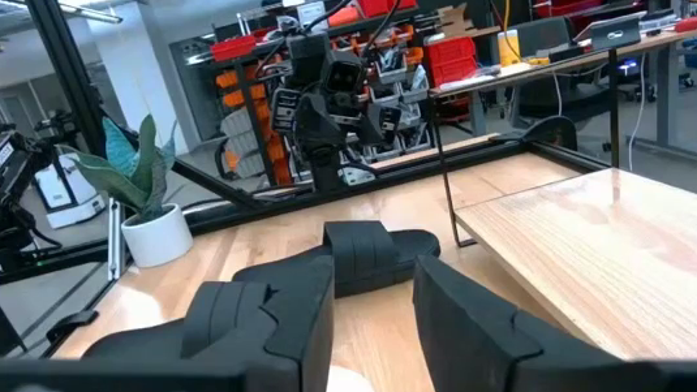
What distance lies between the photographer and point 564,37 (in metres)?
2.87

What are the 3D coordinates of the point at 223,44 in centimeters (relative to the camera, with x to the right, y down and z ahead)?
(-80.6, -97.1, 268.1)

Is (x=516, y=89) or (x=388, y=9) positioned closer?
(x=388, y=9)

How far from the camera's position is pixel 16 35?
4.25 m

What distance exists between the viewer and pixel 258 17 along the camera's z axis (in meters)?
4.38

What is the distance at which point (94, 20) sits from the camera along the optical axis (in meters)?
4.83

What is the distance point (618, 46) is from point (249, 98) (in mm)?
2063

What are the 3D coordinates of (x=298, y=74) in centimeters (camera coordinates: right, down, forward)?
(-7.3, -17.8, 61.8)

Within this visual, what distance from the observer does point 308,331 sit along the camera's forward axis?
0.213 feet

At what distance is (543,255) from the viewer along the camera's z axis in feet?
1.22

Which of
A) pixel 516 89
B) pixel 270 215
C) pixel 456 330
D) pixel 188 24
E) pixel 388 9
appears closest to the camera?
pixel 456 330

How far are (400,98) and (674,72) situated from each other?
63.81 inches

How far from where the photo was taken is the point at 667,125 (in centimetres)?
262.4

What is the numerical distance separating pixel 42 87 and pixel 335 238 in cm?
526.0

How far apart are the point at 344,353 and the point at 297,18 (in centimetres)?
225.3

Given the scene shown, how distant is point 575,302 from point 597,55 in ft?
7.47

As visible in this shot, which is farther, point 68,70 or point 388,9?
point 388,9

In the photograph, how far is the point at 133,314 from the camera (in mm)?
517

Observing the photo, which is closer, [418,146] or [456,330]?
[456,330]

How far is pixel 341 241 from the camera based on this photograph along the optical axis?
455mm

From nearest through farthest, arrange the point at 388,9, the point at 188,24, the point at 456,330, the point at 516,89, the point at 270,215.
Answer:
1. the point at 456,330
2. the point at 270,215
3. the point at 388,9
4. the point at 516,89
5. the point at 188,24

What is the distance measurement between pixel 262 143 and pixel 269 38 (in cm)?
60.8

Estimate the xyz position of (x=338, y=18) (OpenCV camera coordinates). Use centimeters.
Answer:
(-5.7, -93.2, 222.3)
